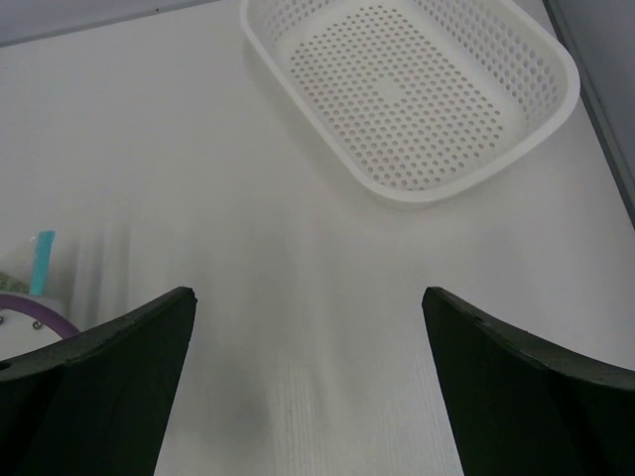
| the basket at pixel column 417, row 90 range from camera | 46.9 cm. |
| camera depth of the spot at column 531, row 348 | 8.8 cm. |
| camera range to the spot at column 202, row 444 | 38.2 cm. |
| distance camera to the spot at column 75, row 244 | 47.5 cm. |
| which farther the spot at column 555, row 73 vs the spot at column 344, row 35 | The spot at column 344, row 35. |
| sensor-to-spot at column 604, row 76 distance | 44.1 cm. |
